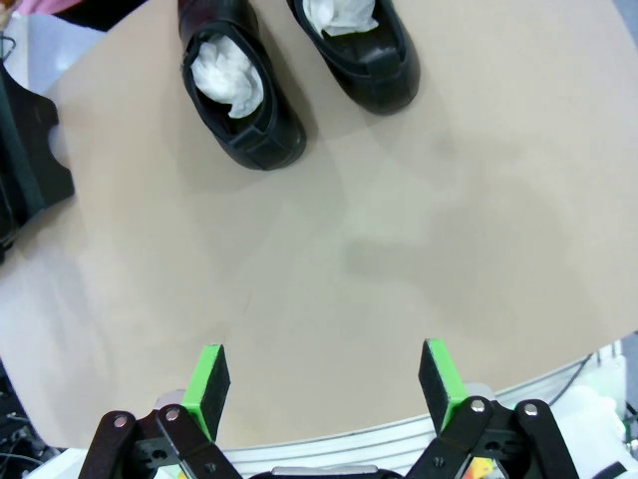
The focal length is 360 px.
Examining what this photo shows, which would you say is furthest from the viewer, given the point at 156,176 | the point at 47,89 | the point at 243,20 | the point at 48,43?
the point at 48,43

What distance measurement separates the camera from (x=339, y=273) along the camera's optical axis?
1.165ft

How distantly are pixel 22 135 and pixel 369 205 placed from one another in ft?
1.474

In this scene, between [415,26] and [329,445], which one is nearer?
[415,26]

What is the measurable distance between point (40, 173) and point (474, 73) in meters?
0.523

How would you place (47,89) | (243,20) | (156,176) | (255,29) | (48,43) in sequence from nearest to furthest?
(243,20) → (255,29) → (156,176) → (47,89) → (48,43)

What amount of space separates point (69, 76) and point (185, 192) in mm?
298

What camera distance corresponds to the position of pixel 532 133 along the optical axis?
0.293 meters

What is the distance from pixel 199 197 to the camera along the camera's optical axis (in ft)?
1.240

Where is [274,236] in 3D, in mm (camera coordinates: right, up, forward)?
(-45, 11, 365)

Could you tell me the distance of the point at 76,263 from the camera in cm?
43.9

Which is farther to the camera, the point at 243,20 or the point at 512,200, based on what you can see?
the point at 512,200

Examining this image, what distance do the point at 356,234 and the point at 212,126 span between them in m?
0.166

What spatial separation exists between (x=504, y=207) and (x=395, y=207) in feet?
0.350

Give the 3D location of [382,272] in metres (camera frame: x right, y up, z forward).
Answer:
(0.061, -0.025, 0.346)

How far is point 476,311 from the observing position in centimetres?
32.9

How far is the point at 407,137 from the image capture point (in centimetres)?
32.3

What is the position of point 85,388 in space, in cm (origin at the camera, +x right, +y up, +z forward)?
(-38.4, -23.3, 47.6)

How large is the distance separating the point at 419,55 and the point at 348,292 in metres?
0.245

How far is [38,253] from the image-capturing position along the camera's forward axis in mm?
461

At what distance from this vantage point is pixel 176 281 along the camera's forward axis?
1.311 ft

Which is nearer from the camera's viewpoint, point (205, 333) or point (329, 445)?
point (205, 333)

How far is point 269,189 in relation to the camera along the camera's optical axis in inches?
14.14
